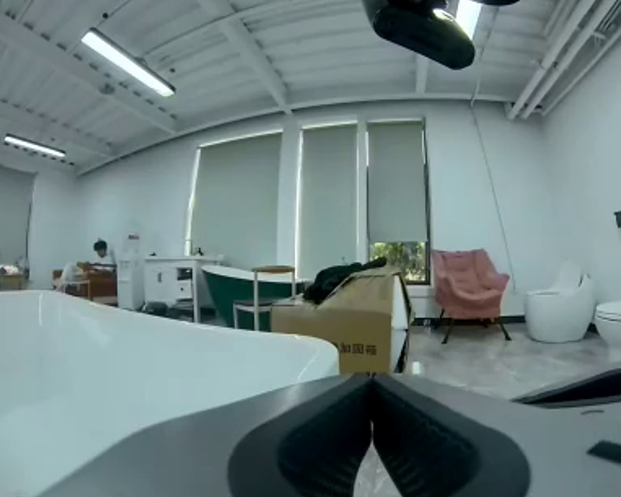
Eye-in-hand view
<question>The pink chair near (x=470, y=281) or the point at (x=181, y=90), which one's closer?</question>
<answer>pink chair near (x=470, y=281)</answer>
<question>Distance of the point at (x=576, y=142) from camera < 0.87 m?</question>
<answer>no</answer>
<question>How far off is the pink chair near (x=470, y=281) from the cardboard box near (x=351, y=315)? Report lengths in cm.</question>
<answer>152.5</answer>
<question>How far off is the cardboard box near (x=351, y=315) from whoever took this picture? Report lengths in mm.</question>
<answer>1314</answer>
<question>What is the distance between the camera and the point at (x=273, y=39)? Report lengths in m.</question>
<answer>2.076</answer>
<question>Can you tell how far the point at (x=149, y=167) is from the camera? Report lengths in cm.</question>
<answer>402.6</answer>
